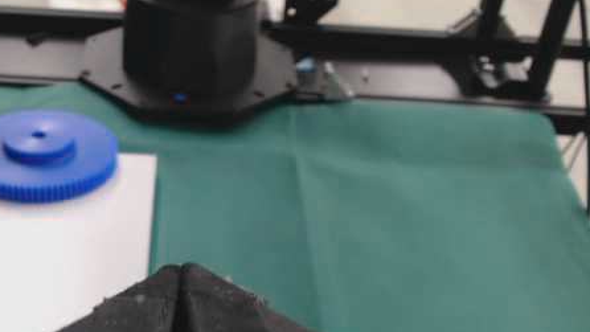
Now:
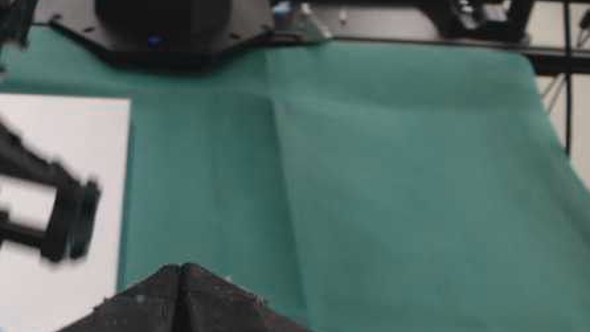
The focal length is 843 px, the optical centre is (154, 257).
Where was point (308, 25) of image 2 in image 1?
[331, 83]
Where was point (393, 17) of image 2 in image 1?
[415, 75]
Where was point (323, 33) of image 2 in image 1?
[345, 91]
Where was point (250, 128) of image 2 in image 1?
[274, 186]
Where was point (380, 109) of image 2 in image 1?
[402, 167]
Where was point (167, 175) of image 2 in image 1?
[192, 232]
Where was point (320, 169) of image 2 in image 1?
[343, 228]
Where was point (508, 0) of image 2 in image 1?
[529, 59]
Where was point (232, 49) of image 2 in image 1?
[255, 107]
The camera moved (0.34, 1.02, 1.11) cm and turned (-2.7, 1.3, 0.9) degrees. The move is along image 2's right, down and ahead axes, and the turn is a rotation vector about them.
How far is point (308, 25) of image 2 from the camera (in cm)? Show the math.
Same point in image 1: (331, 83)
Lens distortion: small
Without the rotation = (331, 83) rotated by (2.7, -1.3, -0.9) degrees = (310, 39)
Shift in y = 39 - 25 = 14 px
Pixels from centre = 39 - 257 = -218 px
Depth = (focal length * move down - pixels from centre * move ahead) / shift = (843 * 1.02 - (-218) * 1.11) / 14 = (859.86 - (-241.98)) / 14 = 1101.84 / 14 = 78.7 cm
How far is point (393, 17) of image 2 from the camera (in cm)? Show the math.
Same point in image 1: (415, 75)
Lens distortion: small
Without the rotation = (415, 75) rotated by (2.7, -1.3, -0.9) degrees = (394, 30)
Shift in y = 30 - 17 = 13 px
Pixels from centre = 30 - 257 = -227 px
Depth = (focal length * move down - pixels from centre * move ahead) / shift = (843 * 1.02 - (-227) * 1.11) / 13 = (859.86 - (-251.97)) / 13 = 1111.83 / 13 = 85.5 cm
